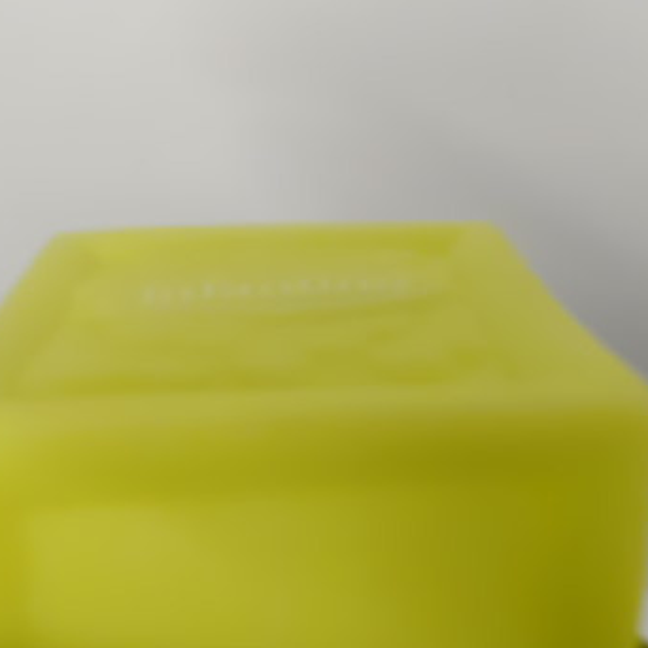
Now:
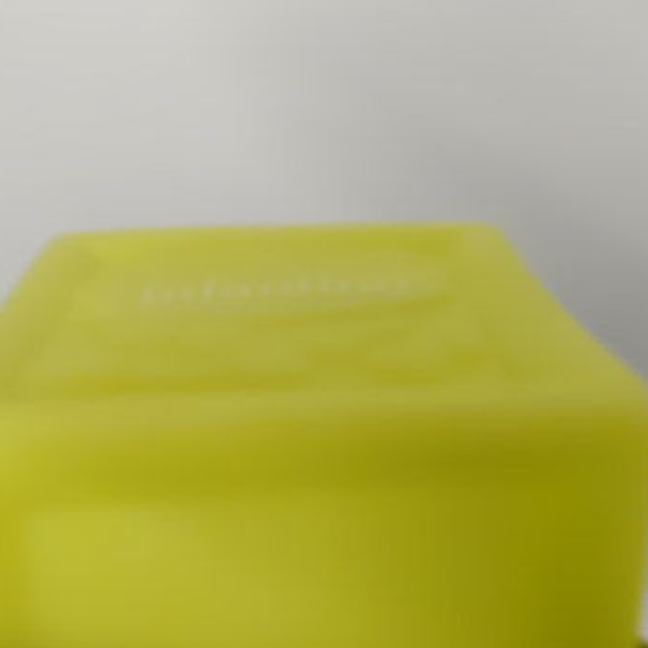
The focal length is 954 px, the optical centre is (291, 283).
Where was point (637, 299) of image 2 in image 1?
out of view
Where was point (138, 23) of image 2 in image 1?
[111, 24]
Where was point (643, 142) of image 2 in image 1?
out of view
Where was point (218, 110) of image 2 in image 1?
[205, 126]
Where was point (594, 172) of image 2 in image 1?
out of view
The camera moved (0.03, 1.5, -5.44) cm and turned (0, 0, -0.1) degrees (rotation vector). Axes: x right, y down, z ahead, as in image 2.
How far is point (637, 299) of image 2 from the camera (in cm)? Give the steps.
Match in image 1: out of view, so can't triangulate
Depth by eye ≈ 37.9 cm
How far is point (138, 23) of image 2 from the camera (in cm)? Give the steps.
Match in image 1: (111, 24)
Lens distortion: small
Without the rotation = (111, 24) rotated by (0, 0, 0.1) degrees = (111, 24)
Parallax in x = 111 − 138 = -27 px
Pixels from centre = 111 − 291 = -180 px
Depth = (focal length × move right − pixels from centre × move ahead) / parallax = (954 × 0.03 − (-180) × (-5.44)) / (-27) = (28.62 − 979.2) / (-27) = -950.58 / (-27) = 35.2 cm
